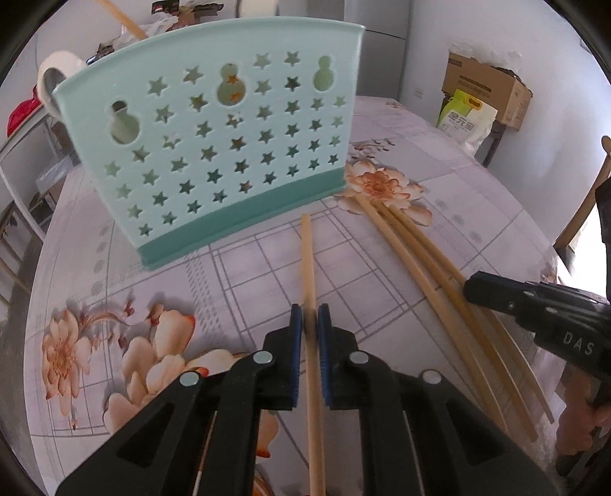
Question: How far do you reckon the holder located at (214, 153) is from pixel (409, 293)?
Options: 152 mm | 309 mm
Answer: 152 mm

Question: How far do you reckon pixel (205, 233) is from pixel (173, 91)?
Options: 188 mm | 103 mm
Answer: 103 mm

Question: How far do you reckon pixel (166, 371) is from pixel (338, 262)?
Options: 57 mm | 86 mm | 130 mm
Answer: 130 mm

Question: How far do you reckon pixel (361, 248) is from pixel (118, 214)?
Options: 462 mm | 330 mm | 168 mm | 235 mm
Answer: 168 mm

